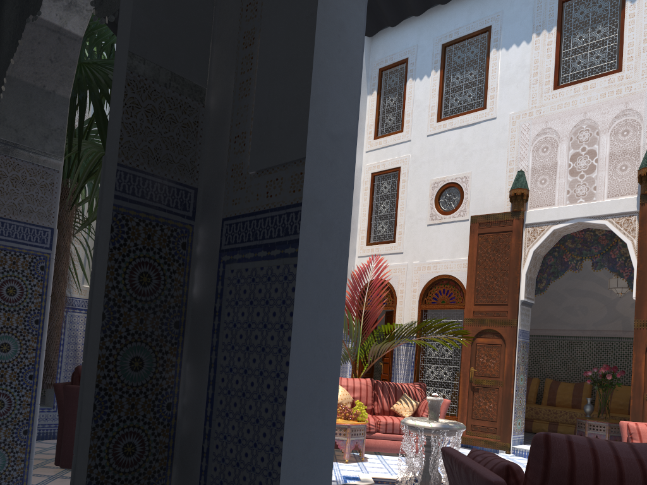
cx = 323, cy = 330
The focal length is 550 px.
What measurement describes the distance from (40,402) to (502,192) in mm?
5709

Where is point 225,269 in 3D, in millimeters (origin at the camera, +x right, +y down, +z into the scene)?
(-264, -161, 1487)

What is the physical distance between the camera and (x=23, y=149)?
2.24 meters

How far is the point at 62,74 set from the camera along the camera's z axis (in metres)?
2.32

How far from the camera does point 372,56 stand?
7.46m

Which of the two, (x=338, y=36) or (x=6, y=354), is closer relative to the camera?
(x=338, y=36)

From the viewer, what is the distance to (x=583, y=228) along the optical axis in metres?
5.58

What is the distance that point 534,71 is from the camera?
5.84 meters

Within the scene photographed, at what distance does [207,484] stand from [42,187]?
5.23ft

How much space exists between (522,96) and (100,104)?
4802 millimetres

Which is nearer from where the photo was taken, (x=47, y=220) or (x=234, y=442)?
(x=234, y=442)

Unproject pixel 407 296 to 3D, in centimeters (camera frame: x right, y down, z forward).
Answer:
(102, -40, 670)

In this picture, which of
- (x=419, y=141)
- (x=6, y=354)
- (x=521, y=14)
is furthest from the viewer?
(x=419, y=141)

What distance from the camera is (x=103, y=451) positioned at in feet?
4.67

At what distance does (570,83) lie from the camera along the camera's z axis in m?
5.57

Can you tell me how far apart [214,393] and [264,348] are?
0.23 m

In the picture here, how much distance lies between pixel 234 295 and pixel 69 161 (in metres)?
1.59

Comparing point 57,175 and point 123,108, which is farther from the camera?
point 57,175

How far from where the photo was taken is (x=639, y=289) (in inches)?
193

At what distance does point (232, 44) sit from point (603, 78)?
506 cm

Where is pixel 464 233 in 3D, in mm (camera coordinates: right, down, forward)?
(1593, -1083, 6245)

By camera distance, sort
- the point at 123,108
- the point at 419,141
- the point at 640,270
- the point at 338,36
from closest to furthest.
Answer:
the point at 338,36
the point at 123,108
the point at 640,270
the point at 419,141

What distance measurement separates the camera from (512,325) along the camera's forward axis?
18.7 ft
